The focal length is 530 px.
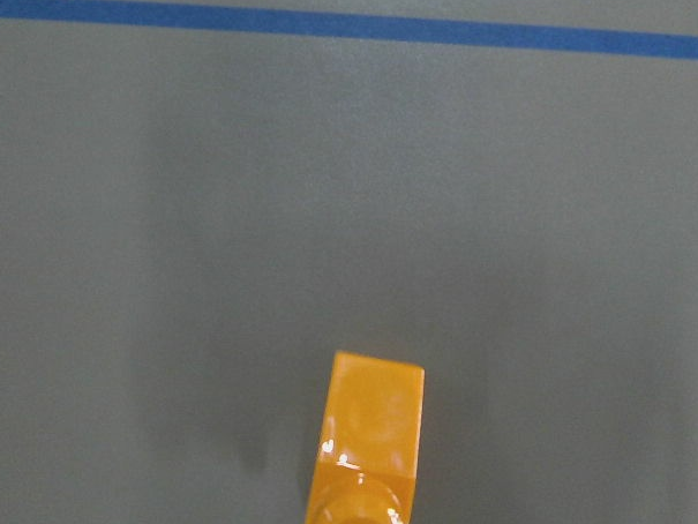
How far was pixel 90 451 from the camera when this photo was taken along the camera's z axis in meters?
0.196

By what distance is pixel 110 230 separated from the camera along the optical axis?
205mm

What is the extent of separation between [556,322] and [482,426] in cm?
4.8

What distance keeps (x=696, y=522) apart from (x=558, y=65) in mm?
182

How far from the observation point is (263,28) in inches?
8.43

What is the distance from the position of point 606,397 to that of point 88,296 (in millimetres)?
199

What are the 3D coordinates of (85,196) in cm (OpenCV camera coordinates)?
(-10.1, -2.5, 20.6)

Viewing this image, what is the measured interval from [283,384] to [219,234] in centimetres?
6.2

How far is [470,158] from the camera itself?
0.209 metres

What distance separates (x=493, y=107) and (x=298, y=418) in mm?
142

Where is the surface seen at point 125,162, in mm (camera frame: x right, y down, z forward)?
(-87, -39, 208)

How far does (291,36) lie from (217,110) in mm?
42

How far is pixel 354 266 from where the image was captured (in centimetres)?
20.4

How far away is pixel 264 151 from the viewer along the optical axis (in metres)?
0.209

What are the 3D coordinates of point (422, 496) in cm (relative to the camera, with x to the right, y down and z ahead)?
(2.7, 8.6, 19.6)

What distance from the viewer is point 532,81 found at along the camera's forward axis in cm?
21.3

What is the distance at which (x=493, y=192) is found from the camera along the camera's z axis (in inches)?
8.20

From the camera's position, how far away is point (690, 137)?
0.212m
